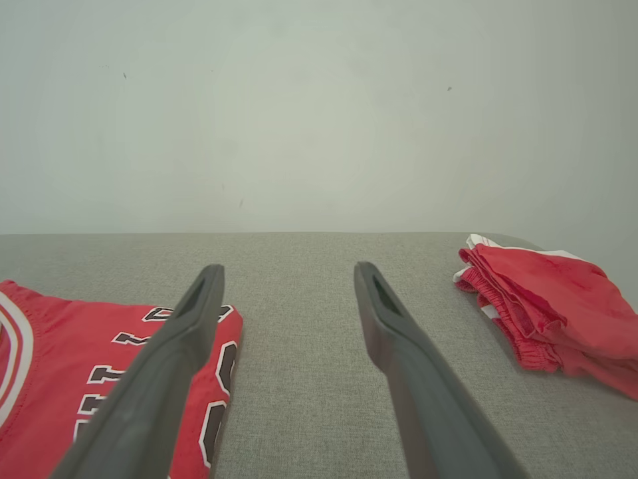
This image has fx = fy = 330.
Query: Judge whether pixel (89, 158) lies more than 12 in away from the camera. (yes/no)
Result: Yes
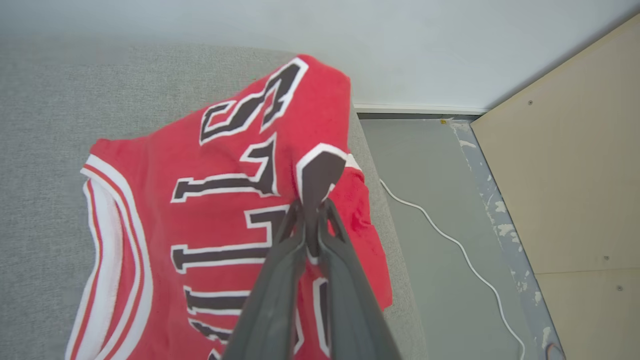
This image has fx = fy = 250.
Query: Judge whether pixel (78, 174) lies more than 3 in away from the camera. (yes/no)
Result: Yes
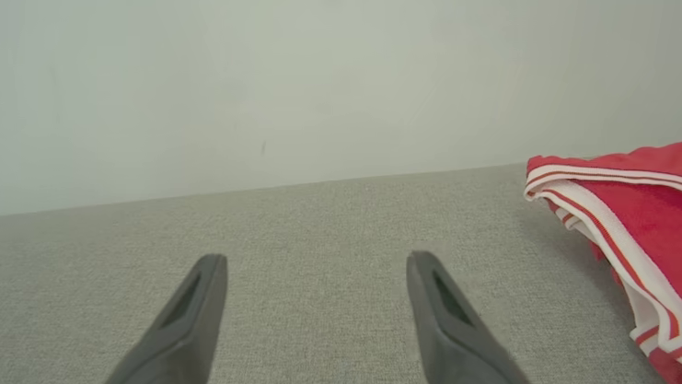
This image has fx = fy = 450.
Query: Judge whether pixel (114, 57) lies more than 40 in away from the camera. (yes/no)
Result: No
